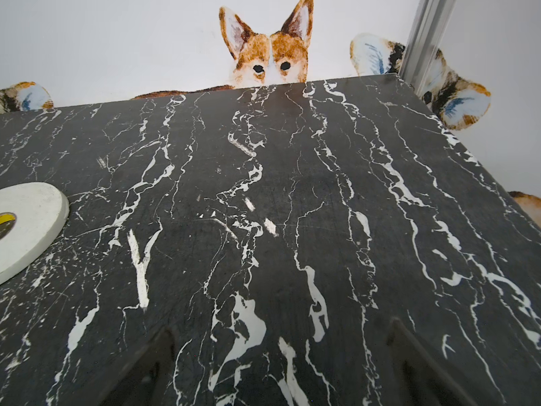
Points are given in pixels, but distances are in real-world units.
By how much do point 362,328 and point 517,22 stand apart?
35.2cm

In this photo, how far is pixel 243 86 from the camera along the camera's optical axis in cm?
41.7

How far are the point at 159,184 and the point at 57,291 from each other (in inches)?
4.90

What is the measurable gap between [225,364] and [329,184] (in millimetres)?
177

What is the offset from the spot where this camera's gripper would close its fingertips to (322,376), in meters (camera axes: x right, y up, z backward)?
(0.028, -0.052, -0.049)

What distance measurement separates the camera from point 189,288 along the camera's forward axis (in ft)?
0.620

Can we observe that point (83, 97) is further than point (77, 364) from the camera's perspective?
Yes

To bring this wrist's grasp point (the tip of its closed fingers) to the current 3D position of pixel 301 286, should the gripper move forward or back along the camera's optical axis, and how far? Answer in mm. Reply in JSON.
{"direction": "forward", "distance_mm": 86}

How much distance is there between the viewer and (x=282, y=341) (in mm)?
158

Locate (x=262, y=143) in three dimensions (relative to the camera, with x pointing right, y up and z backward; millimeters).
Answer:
(-9, 72, -297)

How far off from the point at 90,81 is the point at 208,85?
0.648ft

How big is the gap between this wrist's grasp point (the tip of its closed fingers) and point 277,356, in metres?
0.074

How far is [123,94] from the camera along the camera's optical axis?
423 millimetres

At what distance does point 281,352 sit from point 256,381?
0.074ft

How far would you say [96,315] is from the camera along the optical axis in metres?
0.184

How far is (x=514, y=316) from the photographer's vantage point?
151 mm

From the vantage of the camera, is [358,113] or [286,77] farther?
[286,77]

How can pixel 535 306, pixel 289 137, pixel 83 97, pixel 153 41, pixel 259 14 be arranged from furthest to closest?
pixel 83 97, pixel 153 41, pixel 259 14, pixel 289 137, pixel 535 306

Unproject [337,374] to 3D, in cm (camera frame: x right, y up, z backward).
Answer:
(4.4, -10.3, -14.3)

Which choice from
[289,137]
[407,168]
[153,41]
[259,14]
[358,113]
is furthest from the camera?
[153,41]

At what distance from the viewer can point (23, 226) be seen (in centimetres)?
23.2

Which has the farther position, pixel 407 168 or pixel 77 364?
pixel 407 168

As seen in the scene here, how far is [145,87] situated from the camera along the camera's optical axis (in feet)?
1.369

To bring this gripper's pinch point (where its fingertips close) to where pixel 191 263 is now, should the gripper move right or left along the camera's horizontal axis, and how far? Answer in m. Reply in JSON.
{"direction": "left", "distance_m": 0.074}

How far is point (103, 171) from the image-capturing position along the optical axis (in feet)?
0.959

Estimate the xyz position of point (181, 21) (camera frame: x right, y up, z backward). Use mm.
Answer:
(-135, 258, -357)

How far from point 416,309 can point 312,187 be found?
0.136 m
